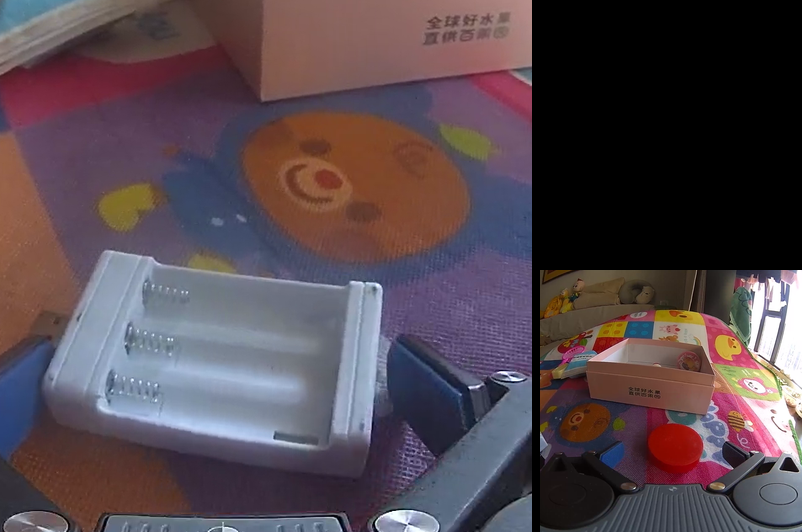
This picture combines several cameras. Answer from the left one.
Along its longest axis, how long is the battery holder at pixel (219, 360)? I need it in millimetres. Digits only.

68

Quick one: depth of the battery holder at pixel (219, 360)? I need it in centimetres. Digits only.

14

